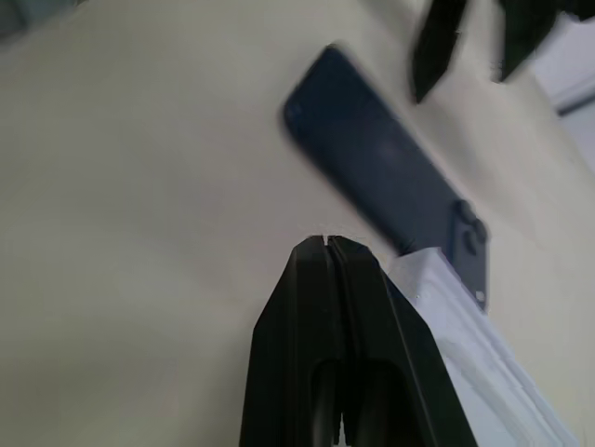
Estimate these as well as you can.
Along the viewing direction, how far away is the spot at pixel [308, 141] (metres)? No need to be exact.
0.16 m

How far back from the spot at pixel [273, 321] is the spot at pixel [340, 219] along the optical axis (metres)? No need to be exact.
0.10 m

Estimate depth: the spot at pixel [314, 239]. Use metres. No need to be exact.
0.09 m

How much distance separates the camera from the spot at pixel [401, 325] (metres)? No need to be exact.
0.06 m

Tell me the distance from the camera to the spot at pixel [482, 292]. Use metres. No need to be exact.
0.21 m

